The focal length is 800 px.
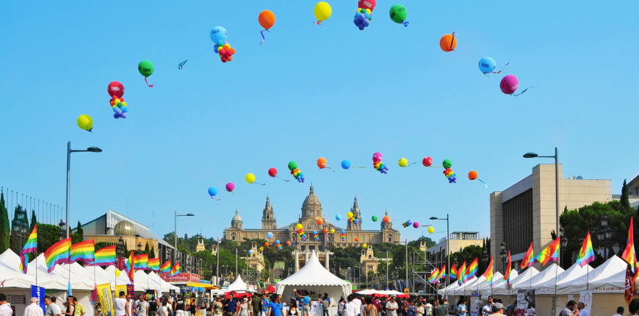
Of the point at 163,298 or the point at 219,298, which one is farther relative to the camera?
the point at 219,298

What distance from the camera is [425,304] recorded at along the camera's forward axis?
36.8 metres

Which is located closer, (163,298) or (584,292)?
(584,292)

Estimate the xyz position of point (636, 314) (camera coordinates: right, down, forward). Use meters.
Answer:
(4.32, 2.13, 10.88)

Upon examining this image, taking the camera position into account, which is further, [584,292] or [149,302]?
[149,302]

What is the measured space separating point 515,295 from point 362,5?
19754 mm

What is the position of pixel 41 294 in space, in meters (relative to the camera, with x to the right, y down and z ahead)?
(-7.76, 3.80, 22.27)

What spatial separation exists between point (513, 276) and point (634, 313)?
24962 millimetres

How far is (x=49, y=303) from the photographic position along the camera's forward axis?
19875mm

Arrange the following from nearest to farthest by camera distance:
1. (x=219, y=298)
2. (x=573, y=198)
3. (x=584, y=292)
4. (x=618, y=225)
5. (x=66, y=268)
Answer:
(x=584, y=292)
(x=66, y=268)
(x=219, y=298)
(x=618, y=225)
(x=573, y=198)

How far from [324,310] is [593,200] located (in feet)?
130

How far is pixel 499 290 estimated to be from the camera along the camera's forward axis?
34031 millimetres

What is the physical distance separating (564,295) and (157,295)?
2089 centimetres

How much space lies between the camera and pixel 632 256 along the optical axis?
18.6 meters

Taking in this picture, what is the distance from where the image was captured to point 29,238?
2455 centimetres

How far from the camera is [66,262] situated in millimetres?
26047

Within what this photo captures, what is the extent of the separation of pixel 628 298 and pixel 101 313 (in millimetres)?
18032

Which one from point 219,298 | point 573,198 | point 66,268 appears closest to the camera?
point 66,268

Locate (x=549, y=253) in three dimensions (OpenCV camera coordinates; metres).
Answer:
(7.76, 3.23, 26.91)

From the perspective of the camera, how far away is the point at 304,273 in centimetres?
4212

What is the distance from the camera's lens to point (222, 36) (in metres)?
21.2

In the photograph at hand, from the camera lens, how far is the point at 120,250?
1565 inches

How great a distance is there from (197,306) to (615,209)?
31.9m
